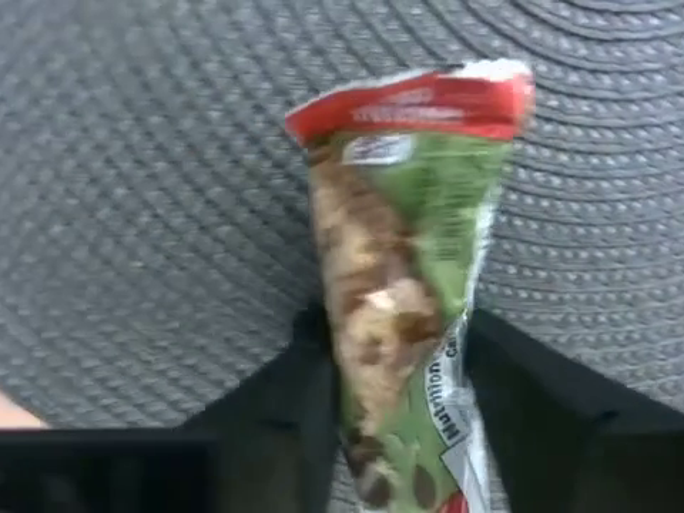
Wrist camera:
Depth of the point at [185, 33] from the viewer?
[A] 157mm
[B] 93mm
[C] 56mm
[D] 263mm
B
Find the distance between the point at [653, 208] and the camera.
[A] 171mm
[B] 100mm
B
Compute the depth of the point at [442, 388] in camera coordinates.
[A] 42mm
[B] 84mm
B
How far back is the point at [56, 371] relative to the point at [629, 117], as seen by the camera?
20mm
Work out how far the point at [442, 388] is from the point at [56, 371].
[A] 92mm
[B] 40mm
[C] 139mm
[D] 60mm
A
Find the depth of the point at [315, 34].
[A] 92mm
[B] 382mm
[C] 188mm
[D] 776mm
A
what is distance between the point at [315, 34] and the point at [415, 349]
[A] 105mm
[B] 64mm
B
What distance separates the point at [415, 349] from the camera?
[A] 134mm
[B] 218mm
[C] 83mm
C
